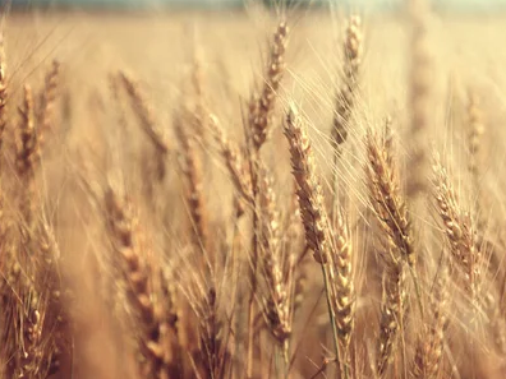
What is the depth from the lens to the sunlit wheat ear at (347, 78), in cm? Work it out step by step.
Opposite edges: (357, 15), (336, 159)
Actual size parallel to the image plane ≈ 10.4 cm
Size in the image = √((357 − 336)² + (159 − 15)²) = 146 px
Focal length ≈ 860 px
Depth = focal length × actual size ÷ size in the image = 860 × 10.4 ÷ 146 = 61.3 cm
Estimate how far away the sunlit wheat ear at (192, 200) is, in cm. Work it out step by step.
Opposite edges: (183, 124), (206, 264)
Actual size parallel to the image plane ≈ 11.6 cm
Size in the image = √((206 − 183)² + (264 − 124)²) = 142 px
Depth = focal length × actual size ÷ size in the image = 860 × 11.6 ÷ 142 = 70.3 cm
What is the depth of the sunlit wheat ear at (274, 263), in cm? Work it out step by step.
Opposite edges: (263, 166), (282, 340)
Actual size parallel to the image plane ≈ 11.8 cm
Size in the image = √((282 − 263)² + (340 − 166)²) = 175 px
Depth = focal length × actual size ÷ size in the image = 860 × 11.8 ÷ 175 = 58.0 cm
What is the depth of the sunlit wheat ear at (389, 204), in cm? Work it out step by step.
Opposite edges: (371, 129), (407, 262)
Actual size parallel to the image plane ≈ 8.6 cm
Size in the image = √((407 − 371)² + (262 − 129)²) = 138 px
Depth = focal length × actual size ÷ size in the image = 860 × 8.6 ÷ 138 = 53.6 cm
